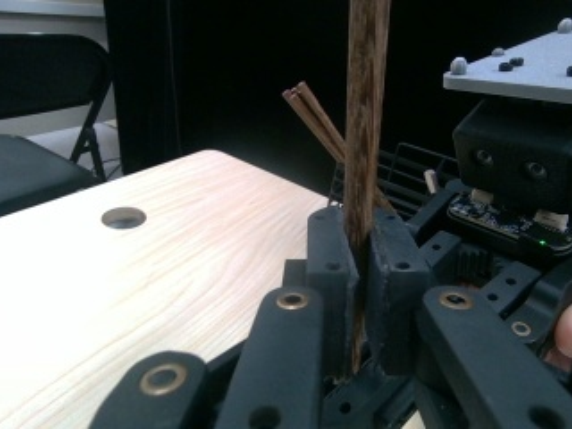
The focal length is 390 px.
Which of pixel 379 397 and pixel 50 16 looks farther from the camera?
pixel 50 16

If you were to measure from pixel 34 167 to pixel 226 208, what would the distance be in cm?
70.2

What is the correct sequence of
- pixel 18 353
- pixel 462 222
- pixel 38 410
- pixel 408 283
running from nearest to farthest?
pixel 408 283 < pixel 462 222 < pixel 38 410 < pixel 18 353

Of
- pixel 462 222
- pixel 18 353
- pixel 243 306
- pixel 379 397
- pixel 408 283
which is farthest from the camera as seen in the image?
pixel 243 306

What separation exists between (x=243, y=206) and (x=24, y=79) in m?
0.546

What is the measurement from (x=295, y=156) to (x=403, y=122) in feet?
1.330

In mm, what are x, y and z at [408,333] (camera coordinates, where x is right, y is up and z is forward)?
(25, -24, 77)

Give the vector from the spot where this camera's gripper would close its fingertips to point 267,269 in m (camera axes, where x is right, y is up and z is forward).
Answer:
(-0.039, -0.055, 0.334)

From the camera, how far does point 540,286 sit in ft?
0.396

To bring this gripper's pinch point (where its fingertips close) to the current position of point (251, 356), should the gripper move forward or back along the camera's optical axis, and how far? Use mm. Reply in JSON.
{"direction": "back", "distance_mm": 54}

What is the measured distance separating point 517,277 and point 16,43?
0.848 metres

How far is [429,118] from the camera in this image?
1.079 m

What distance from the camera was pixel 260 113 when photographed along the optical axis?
4.548 ft

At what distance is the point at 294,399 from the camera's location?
0.165 ft

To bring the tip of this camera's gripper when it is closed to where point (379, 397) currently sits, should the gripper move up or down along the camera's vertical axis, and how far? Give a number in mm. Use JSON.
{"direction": "down", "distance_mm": 47}

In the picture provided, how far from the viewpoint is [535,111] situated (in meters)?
0.131

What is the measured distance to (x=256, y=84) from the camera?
1347 millimetres

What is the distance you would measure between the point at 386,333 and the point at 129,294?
1.168ft

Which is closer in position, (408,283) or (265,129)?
(408,283)

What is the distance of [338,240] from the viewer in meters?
0.090

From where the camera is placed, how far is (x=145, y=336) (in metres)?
0.345

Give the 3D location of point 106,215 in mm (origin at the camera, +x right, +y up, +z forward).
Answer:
(-218, -1, 488)

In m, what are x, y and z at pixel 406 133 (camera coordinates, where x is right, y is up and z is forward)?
(0.361, 0.243, 1.132)

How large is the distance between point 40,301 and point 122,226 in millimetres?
132

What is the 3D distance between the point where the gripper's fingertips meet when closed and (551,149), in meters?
0.073

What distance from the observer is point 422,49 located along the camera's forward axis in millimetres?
1018

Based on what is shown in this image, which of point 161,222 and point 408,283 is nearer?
point 408,283
